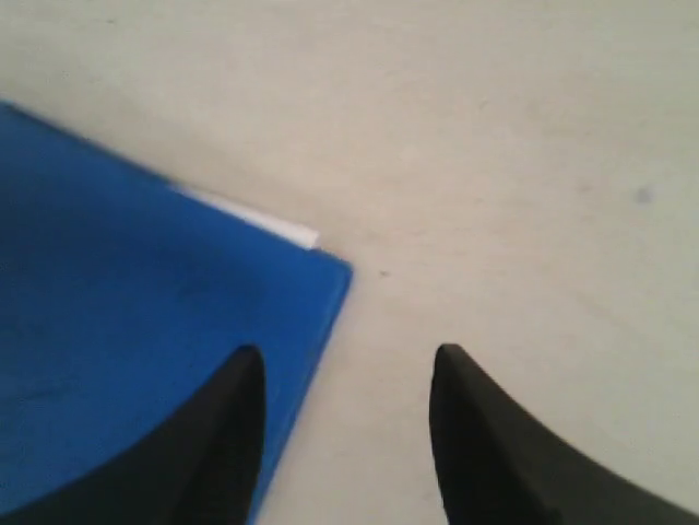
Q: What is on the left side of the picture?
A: It is a flat blue item that looks like a piece of folded cloth.
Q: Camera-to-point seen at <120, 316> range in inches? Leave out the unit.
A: 7.3
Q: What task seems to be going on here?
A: The gripper seems to be positioned to grasp or move the flat item near its corner, perhaps to fold it.
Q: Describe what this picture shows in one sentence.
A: A blue, cloth-like item with a small white strip at its edge lies on a pale, slightly marked surface, with two dark gripper fingers reaching in from the bottom.
